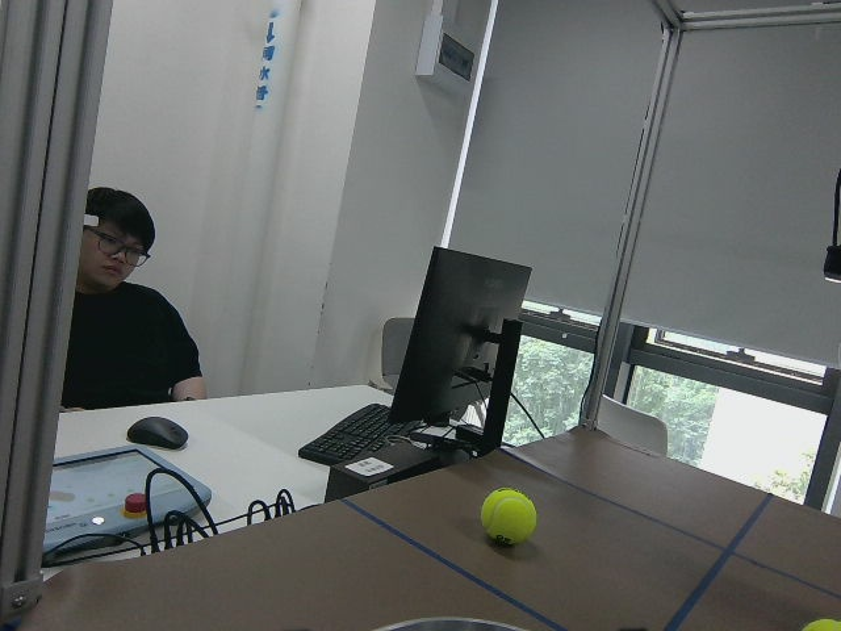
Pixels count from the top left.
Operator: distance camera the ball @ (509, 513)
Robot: 74.6cm.
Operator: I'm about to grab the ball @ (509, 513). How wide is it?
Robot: 6.8cm.
